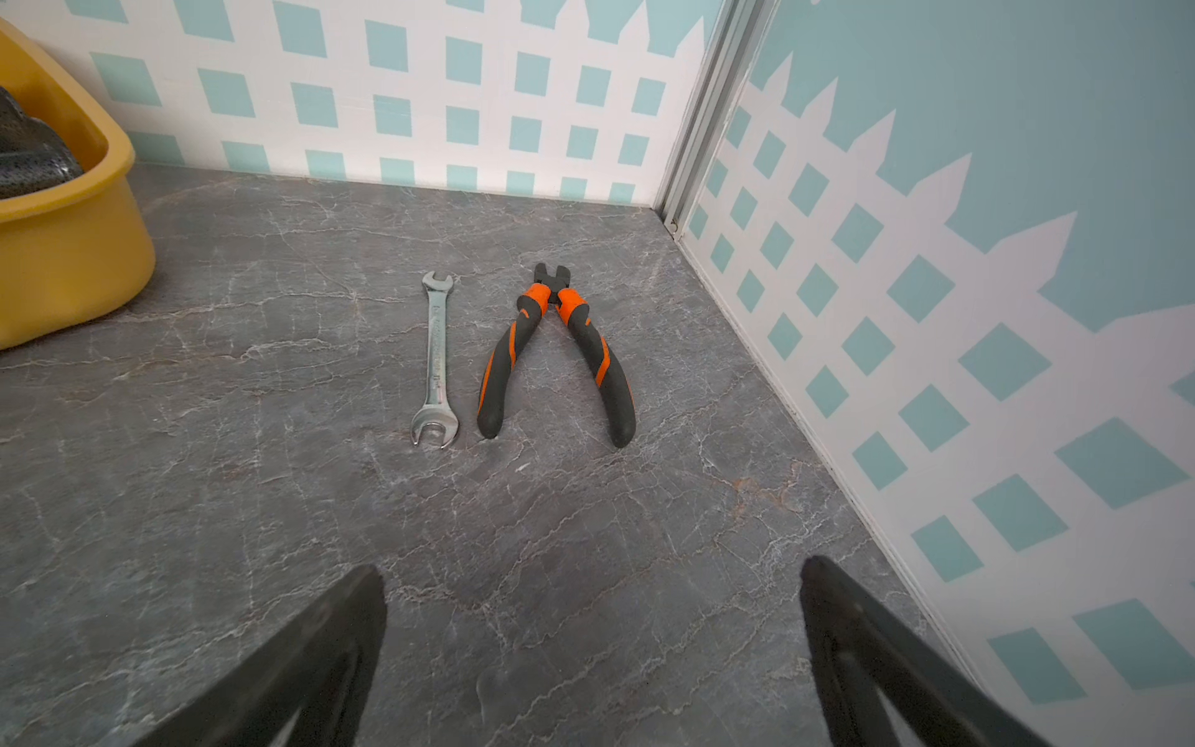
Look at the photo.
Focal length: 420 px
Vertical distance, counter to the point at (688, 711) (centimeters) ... 0.0
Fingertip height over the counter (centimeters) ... 10.0
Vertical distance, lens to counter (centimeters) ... 20.0
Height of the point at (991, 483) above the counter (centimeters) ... 4.2
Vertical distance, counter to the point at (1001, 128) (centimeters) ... 17.6
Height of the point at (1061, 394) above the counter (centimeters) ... 9.9
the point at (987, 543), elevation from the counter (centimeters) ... 1.6
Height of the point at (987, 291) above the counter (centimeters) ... 11.4
